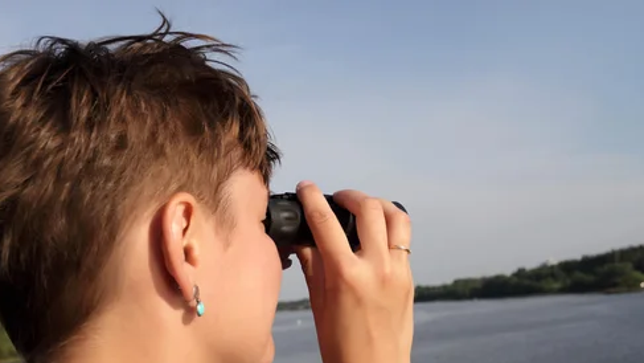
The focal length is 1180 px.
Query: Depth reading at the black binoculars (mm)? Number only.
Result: 895
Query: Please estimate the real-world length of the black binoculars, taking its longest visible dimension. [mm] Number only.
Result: 108
